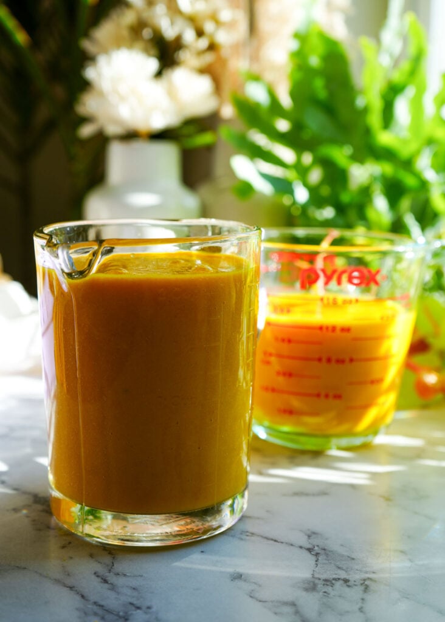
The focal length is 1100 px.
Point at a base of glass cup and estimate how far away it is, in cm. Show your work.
Pixel: (147, 523)
Edge pixels: (59, 521), (242, 514)
Apparent size = sqrt((242 - 59)^2 + (521 - 514)^2) = 183 px
True size ≈ 7.1 cm
Distance from the camera = focal length * true size / apparent size = 1100 * 7.1 / 183 = 42.7 cm
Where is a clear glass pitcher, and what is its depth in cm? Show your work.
Pixel: (149, 376)
Edge pixels: (146, 545), (149, 222)
Apparent size = sqrt((149 - 146)^2 + (545 - 222)^2) = 323 px
True size ≈ 12.2 cm
Distance from the camera = focal length * true size / apparent size = 1100 * 12.2 / 323 = 41.5 cm
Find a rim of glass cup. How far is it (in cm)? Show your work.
Pixel: (226, 226)
Edge pixels: (33, 233), (259, 229)
Apparent size = sqrt((259 - 33)^2 + (233 - 229)^2) = 226 px
True size ≈ 9.1 cm
Distance from the camera = focal length * true size / apparent size = 1100 * 9.1 / 226 = 44.3 cm
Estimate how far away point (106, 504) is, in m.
0.419
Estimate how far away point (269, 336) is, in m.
0.518
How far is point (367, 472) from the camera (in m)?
0.506
